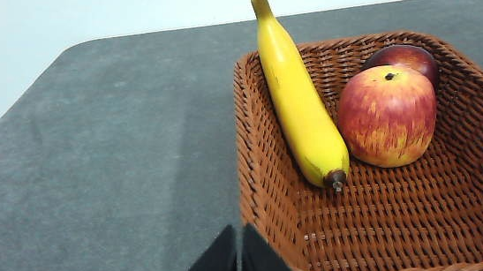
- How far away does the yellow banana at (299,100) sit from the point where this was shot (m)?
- Approx. 0.322 meters
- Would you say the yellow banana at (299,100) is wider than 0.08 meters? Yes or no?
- No
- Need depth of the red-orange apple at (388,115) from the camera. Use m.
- Approx. 0.277 meters
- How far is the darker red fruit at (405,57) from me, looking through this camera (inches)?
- Approx. 12.9 inches
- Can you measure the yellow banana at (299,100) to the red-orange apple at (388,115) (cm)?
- Approx. 7.2 centimeters
